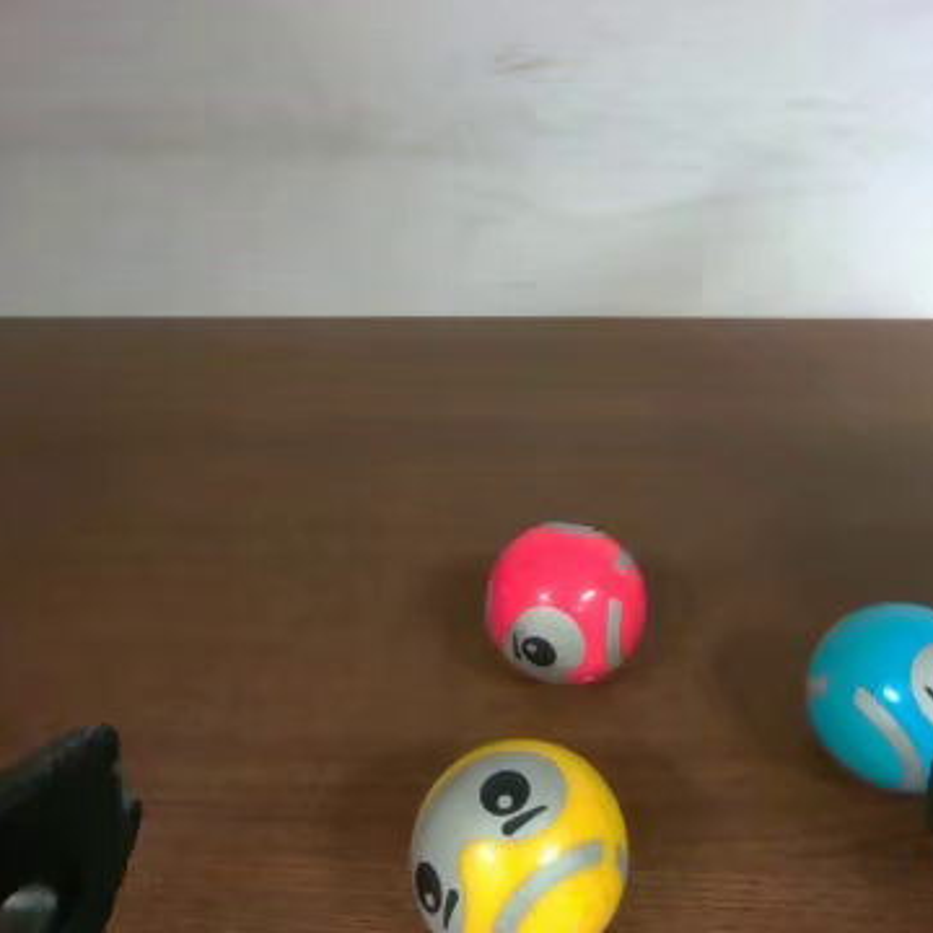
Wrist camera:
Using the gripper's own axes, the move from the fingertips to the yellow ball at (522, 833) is 4 mm left, 96 mm down and 73 mm forward.
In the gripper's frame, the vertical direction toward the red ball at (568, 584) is down.
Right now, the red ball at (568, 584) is 196 mm from the gripper tips.
